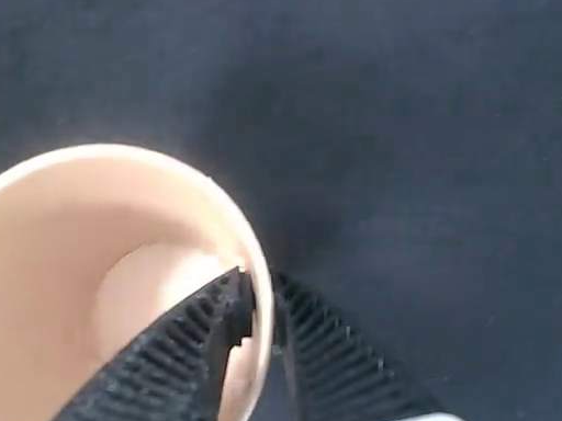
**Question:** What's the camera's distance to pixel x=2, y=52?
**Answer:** Approximately 169 mm

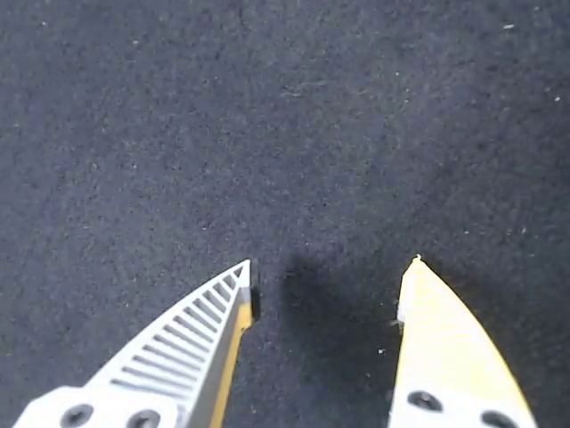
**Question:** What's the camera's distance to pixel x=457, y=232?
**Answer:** Approximately 144 mm

